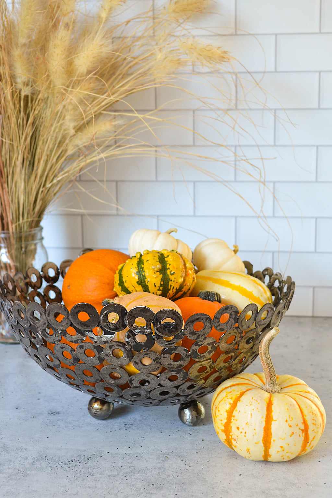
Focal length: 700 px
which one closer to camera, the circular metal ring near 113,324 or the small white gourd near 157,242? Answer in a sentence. Between the circular metal ring near 113,324 and the small white gourd near 157,242, the one that comes first in depth is the circular metal ring.
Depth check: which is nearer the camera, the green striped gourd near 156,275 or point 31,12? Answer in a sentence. Between the green striped gourd near 156,275 and point 31,12, the lens is nearest to the green striped gourd near 156,275.
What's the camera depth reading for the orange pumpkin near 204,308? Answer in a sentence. From the viewpoint of this photo, the orange pumpkin near 204,308 is 0.787 m away.
